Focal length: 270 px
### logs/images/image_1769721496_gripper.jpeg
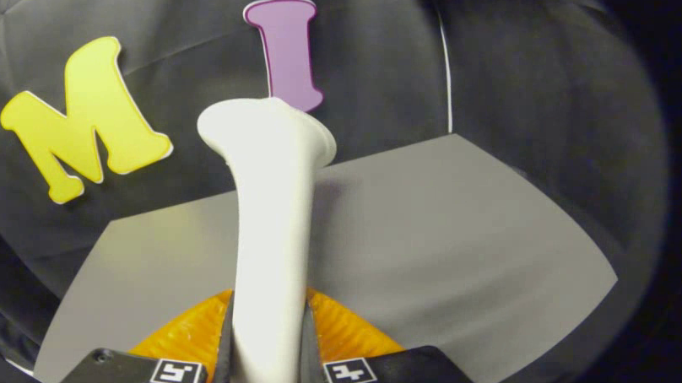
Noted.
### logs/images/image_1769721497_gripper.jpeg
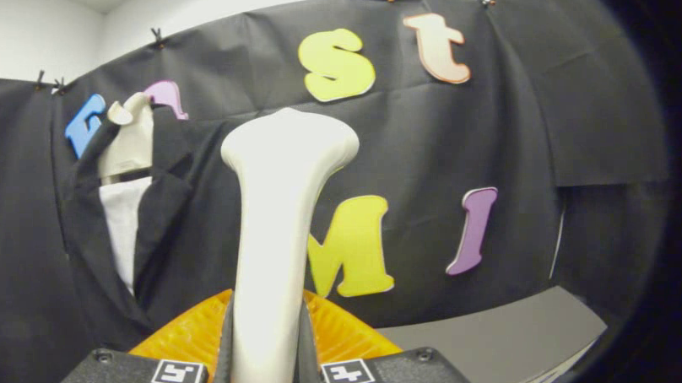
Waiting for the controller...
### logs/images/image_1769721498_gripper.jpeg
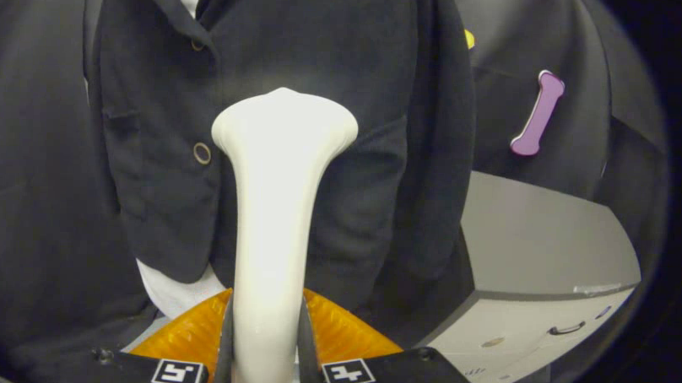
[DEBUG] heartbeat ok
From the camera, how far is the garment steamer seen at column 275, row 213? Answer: Its depth is about 5.1 inches.
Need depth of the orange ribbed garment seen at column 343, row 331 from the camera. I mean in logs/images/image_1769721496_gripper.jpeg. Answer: It's about 4.0 inches away.
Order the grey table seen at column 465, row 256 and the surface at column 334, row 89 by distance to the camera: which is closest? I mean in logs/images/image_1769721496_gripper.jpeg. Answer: The grey table seen at column 465, row 256 sits closer.
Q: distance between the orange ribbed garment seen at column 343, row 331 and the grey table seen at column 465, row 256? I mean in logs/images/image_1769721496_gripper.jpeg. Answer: Around 4.1 inches.
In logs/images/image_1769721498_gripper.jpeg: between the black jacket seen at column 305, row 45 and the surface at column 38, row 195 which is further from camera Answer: The surface at column 38, row 195 is deeper.
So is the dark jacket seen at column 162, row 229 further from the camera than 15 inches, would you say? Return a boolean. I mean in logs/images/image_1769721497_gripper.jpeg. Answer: false
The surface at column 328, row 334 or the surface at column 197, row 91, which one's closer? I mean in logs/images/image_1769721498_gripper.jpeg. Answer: I'd say the surface at column 328, row 334.
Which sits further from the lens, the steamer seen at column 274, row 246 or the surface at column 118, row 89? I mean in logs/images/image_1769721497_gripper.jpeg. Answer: The surface at column 118, row 89 is the farther one.
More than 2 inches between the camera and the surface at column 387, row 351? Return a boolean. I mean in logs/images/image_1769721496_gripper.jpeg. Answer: true
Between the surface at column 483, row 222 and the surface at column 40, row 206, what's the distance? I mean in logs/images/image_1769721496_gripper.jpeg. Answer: About 31.9 inches.
